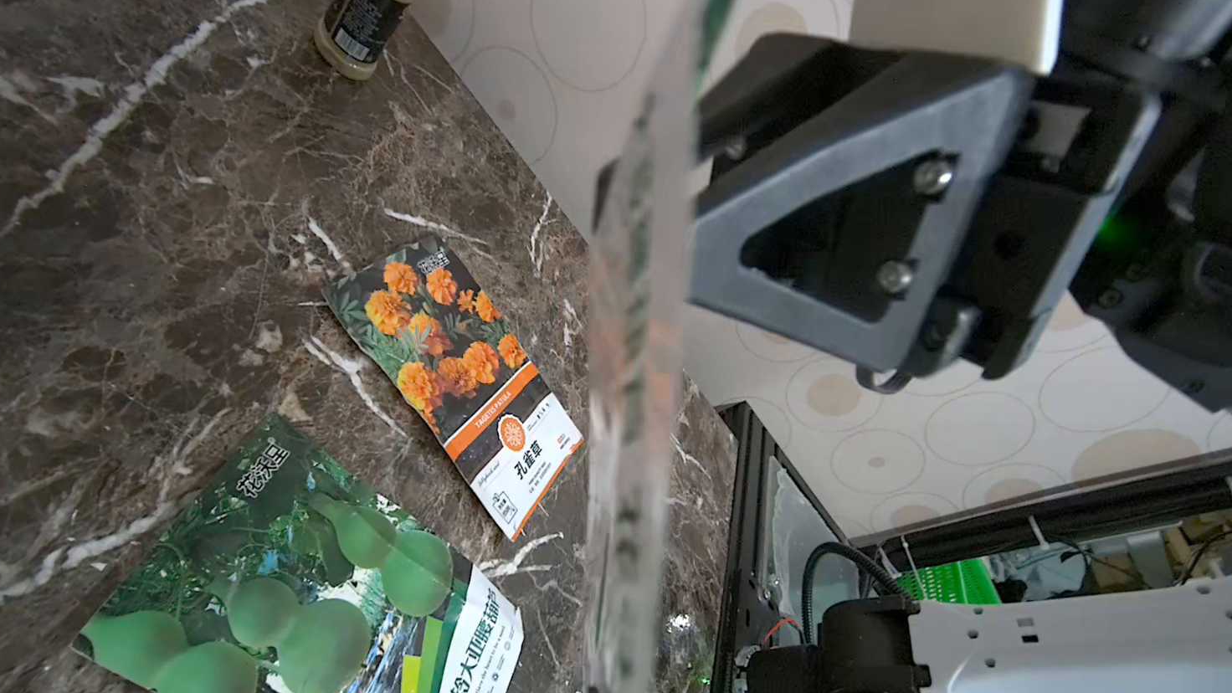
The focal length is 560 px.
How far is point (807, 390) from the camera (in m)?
0.663
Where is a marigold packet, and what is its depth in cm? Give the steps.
Pixel: (415, 310)
Opposite edges: (378, 262), (550, 485)
Size in pixels = sqrt((550 - 378)^2 + (485 - 262)^2) = 282 px
True size ≈ 17.4 cm
Depth = focal length * true size / size in pixels = 560 * 17.4 / 282 = 34.6 cm
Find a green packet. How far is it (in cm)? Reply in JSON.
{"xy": [298, 617], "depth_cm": 24.4}
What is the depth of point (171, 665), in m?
0.207
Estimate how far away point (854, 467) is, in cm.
71.3
